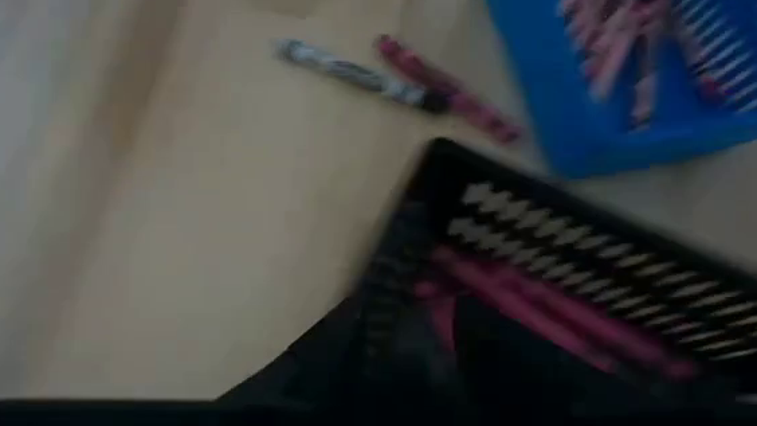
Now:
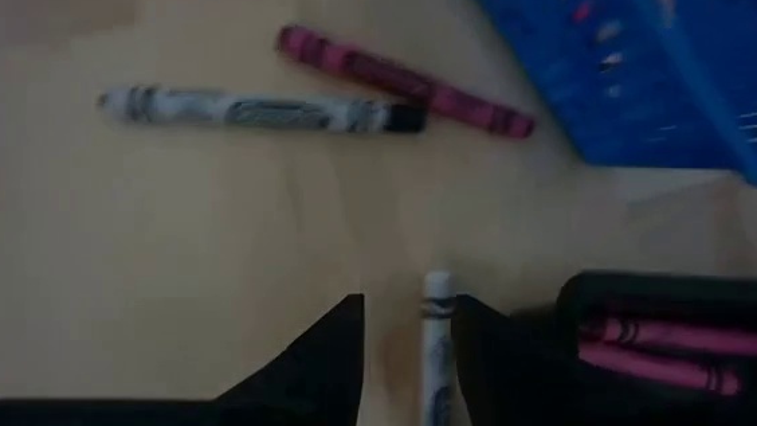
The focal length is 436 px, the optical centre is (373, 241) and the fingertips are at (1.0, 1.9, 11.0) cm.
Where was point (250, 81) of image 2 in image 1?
[353, 58]
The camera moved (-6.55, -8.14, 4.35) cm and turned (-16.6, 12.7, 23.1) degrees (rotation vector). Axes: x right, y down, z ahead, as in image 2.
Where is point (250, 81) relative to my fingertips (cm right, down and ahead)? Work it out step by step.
Match in image 1: (353, 58)
Lens distortion: small
Corrected for the turn = (353, 58) rotated by (16.6, -12.7, -23.1) degrees = (122, -79)
Parallax in y = -79 - 81 = -160 px
Pixels from centre = -79 - 241 = -320 px
Depth = (focal length × move down - pixels from centre × move ahead) / parallax = (436 × (-8.14) - (-320) × 4.35) / (-160) = (-3549.04 - (-1392)) / (-160) = -2157.04 / (-160) = 13.5 cm
Right of the camera = (x - centre x) × depth / focal length = (250 - 373) × 13.5 / 436 = -3.8 cm
Down from the camera = (y - centre y) × depth / focal length = (81 - 241) × 13.5 / 436 = -5.0 cm
From the fingertips = (right, down, depth) - fingertips = (-3.8, -5.0, 13.5) - (1.0, 1.9, 11.0) = (-4.8, -6.9, 2.5) cm
If I closed now, would that point be between the fingertips? no
